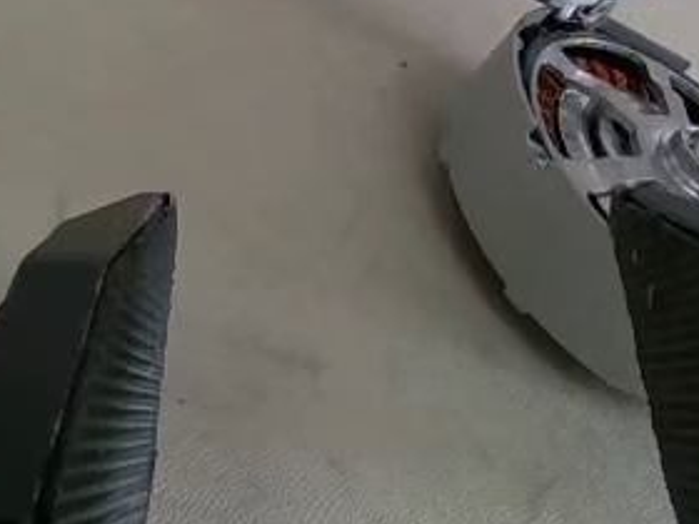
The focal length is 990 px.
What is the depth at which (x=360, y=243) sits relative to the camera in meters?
0.187

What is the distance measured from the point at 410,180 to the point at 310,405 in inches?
2.68

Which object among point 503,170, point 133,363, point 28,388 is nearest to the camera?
point 28,388

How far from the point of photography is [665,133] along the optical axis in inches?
8.45

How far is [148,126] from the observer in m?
0.172

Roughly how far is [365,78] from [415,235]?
44 mm

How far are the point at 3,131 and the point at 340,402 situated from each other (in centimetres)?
6.9

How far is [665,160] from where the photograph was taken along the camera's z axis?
0.206 meters

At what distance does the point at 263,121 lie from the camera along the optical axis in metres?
0.191

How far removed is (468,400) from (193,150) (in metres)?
0.066

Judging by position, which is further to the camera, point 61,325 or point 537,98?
point 537,98

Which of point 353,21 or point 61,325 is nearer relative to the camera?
point 61,325

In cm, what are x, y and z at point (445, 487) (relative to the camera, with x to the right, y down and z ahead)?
(1.5, 3.6, 16.5)

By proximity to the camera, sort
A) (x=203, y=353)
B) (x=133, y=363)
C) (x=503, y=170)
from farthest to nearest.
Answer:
(x=503, y=170) → (x=203, y=353) → (x=133, y=363)

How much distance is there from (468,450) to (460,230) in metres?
0.053

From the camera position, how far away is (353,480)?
0.154 metres

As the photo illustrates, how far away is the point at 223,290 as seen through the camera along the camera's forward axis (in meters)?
0.160

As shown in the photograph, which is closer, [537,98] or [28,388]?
[28,388]

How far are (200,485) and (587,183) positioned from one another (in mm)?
92

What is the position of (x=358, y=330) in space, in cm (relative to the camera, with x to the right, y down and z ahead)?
(0.1, 1.1, 17.3)

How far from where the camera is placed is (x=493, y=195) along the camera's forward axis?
194mm

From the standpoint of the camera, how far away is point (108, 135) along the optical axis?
0.165 m

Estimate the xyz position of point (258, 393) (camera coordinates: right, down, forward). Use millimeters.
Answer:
(-14, 20, 152)
